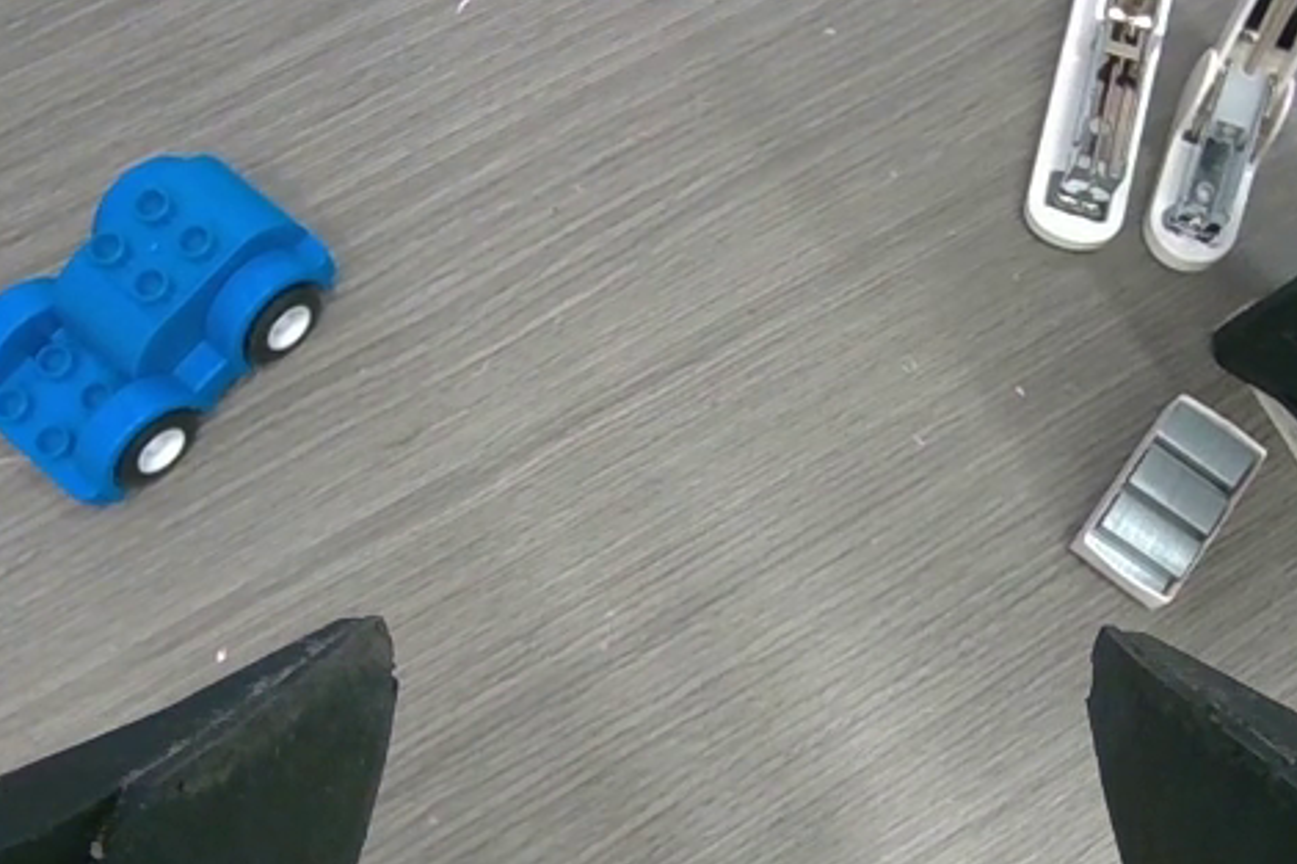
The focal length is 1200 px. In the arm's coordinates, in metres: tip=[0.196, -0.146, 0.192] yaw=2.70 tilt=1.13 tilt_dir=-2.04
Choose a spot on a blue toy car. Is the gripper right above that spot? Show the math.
Blue toy car: pixel (111, 349)
Going straight down, the gripper lands at: (713, 733)
Error right in the image ≈ -0.157 m
Error up in the image ≈ 0.095 m
Image right, in the arm's axes = (cos(yaw), sin(yaw)) = (cos(2.70), sin(2.70)) = (-0.904, 0.427)
Image up, in the arm's axes = (-sin(yaw), cos(yaw)) = (-0.427, -0.904)
Move = error right × image right + error up × image up = -0.157 × (-0.904, 0.427) + 0.095 × (-0.427, -0.904) = (0.101, -0.153) m
Target = tip + move = (0.196, -0.146) + (0.101, -0.153) = (0.297, -0.299) m
Length of the move = √(0.101² + (-0.153)²) = 0.183 m
Lined up (within 0.02 m)? 0.183 ≥ 0.02, so no
